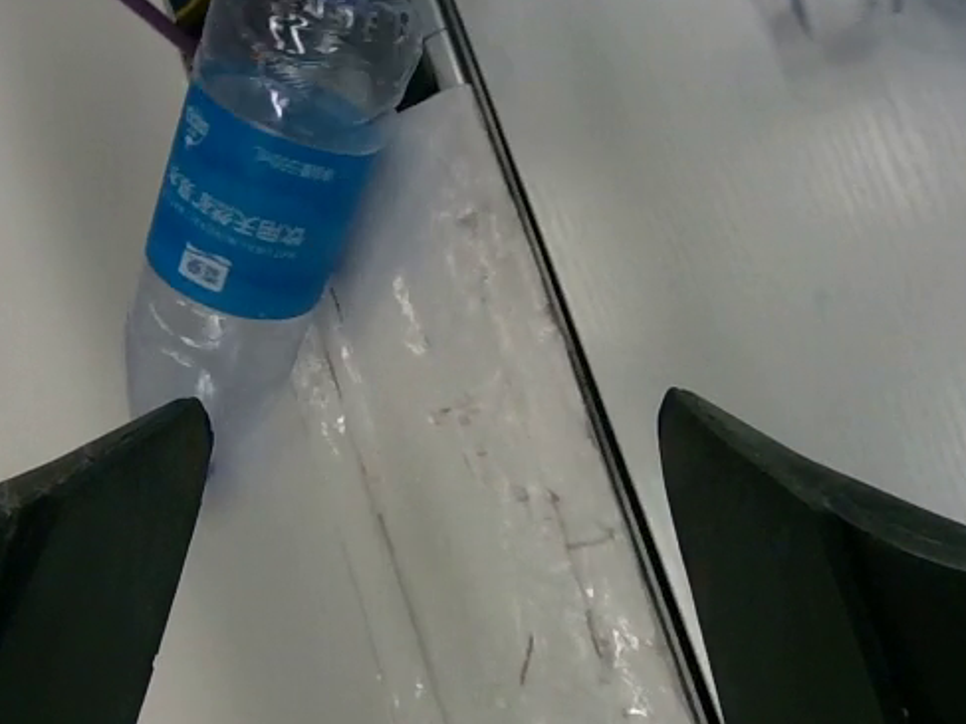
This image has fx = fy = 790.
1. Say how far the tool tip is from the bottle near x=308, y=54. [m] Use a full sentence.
The bottle near x=308, y=54 is located 0.136m from the end effector's fingertips.
